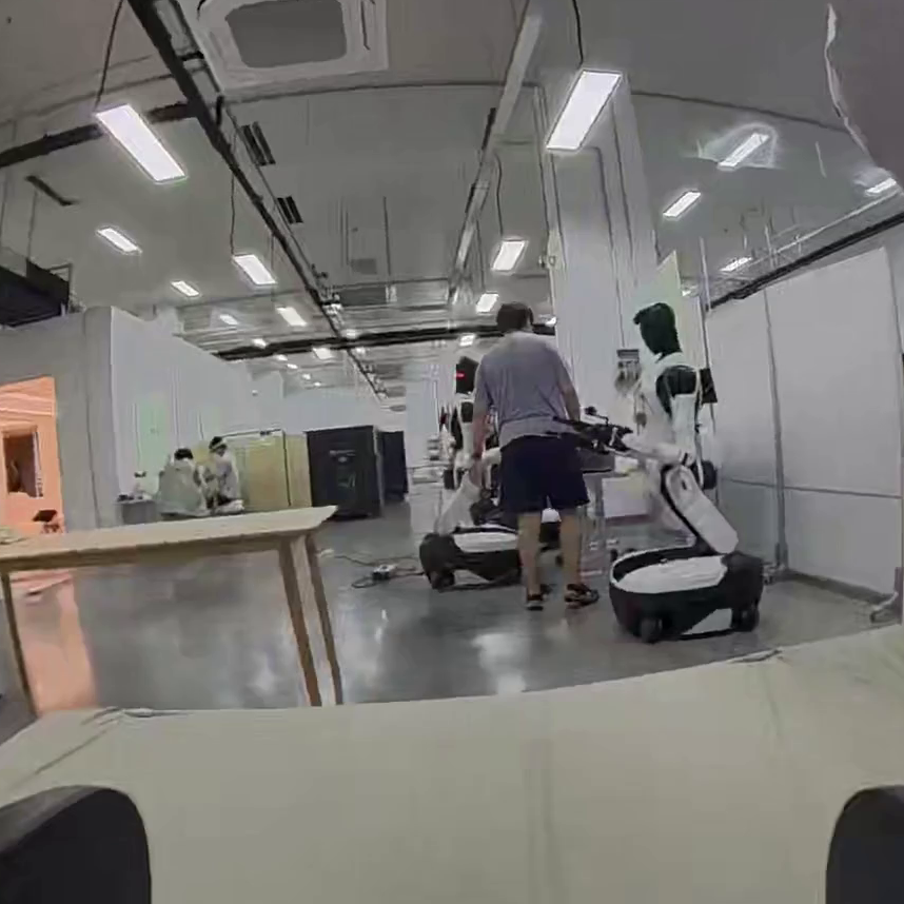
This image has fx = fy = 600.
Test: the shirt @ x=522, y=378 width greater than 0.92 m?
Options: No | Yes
No

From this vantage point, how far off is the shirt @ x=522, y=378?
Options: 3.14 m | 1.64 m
3.14 m

